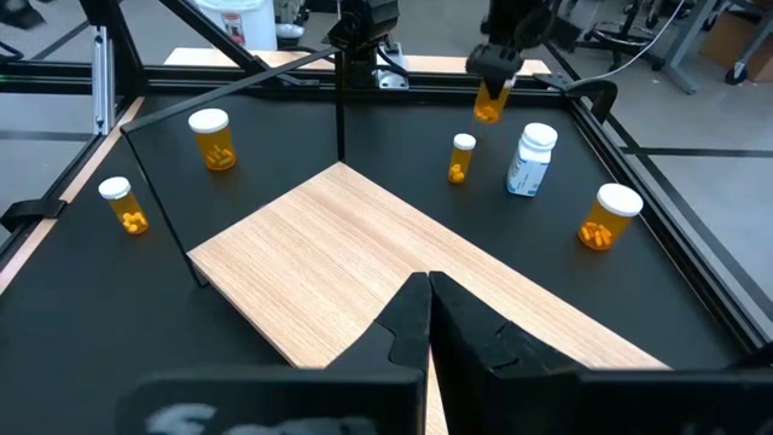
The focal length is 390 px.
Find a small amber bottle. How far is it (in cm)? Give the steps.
Pixel: (114, 187)
Edge pixels: (110, 179), (137, 234)
Span in pixels = sqrt((137 - 110)^2 + (234 - 179)^2) = 61 px
True span ≈ 6.6 cm
Distance = focal length * true span / span in pixels = 390 * 6.6 / 61 = 42.2 cm
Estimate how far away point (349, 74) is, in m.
0.639
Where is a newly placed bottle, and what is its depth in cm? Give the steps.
Pixel: (529, 163)
Edge pixels: (519, 193), (544, 125)
Span in pixels = sqrt((544 - 519)^2 + (193 - 125)^2) = 72 px
True span ≈ 8.9 cm
Distance = focal length * true span / span in pixels = 390 * 8.9 / 72 = 48.2 cm
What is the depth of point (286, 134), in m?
0.577
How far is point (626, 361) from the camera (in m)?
0.308
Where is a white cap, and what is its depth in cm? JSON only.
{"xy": [619, 198], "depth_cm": 41.6}
